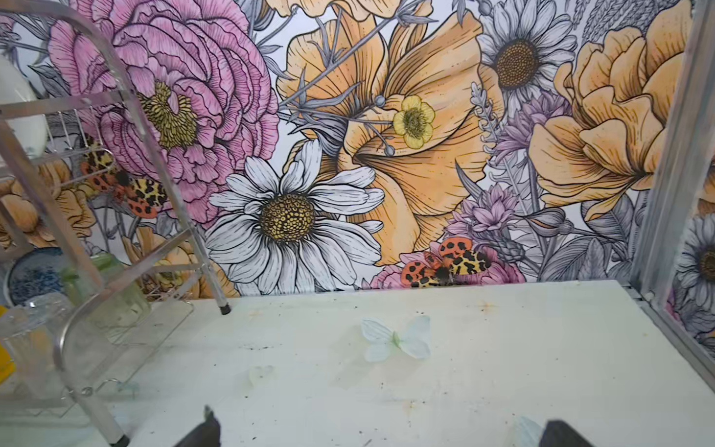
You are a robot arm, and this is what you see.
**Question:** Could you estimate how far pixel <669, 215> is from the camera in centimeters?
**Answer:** roughly 42.2 centimeters

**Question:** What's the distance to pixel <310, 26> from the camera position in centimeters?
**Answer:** roughly 46.1 centimeters

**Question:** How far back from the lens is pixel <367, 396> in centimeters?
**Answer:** roughly 37.3 centimeters

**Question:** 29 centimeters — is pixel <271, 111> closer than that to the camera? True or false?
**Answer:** false

